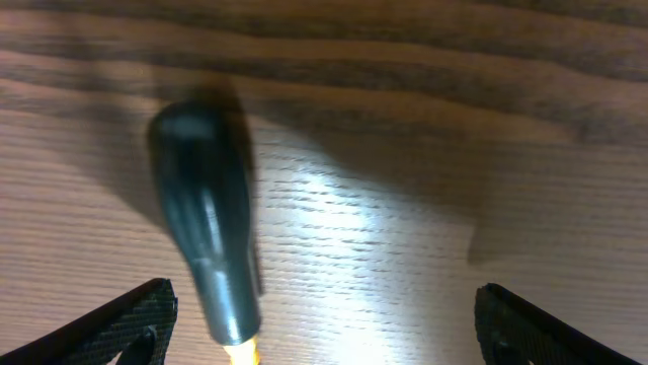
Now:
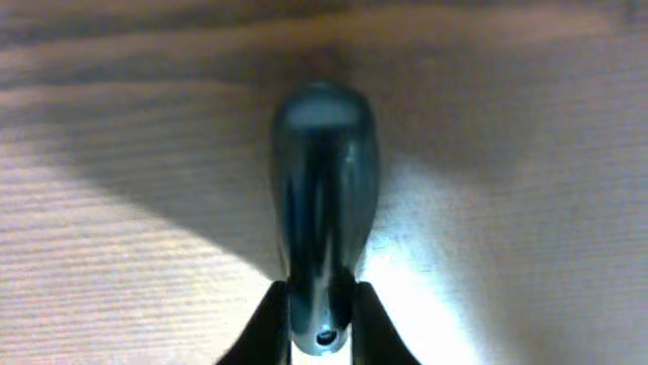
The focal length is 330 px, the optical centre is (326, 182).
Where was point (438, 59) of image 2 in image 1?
[437, 137]
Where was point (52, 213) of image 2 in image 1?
[85, 194]
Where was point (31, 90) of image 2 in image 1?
[103, 95]
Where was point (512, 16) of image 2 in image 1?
[498, 118]
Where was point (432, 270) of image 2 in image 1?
[401, 302]
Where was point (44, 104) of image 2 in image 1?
[109, 107]
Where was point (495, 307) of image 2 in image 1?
[448, 344]
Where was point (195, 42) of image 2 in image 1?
[249, 86]
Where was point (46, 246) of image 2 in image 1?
[70, 221]
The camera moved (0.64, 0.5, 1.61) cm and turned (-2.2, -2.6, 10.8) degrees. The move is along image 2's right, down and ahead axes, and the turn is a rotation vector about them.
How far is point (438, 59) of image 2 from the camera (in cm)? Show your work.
Same point in image 1: (437, 137)
Lens distortion: small
Without the rotation = (437, 137) rotated by (2.2, 2.6, -10.8) degrees = (443, 101)
Shift in y = 101 - 59 = 42 px
Pixels from centre = 101 - 182 = -81 px
Depth = (focal length * move down - pixels from centre * move ahead) / shift = (330 * 0.5 - (-81) * 1.61) / 42 = (165 - (-130.41)) / 42 = 295.41 / 42 = 7.0 cm
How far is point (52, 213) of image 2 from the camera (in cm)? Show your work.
Same point in image 1: (85, 194)
Lens distortion: small
Without the rotation = (85, 194) rotated by (2.2, 2.6, -10.8) degrees = (113, 223)
Shift in x = 113 - 52 = 61 px
Pixels from centre = 113 - 326 = -213 px
Depth = (focal length * move right - pixels from centre * move ahead) / shift = (330 * 0.64 - (-213) * 1.61) / 61 = (211.2 - (-342.93)) / 61 = 554.13 / 61 = 9.1 cm
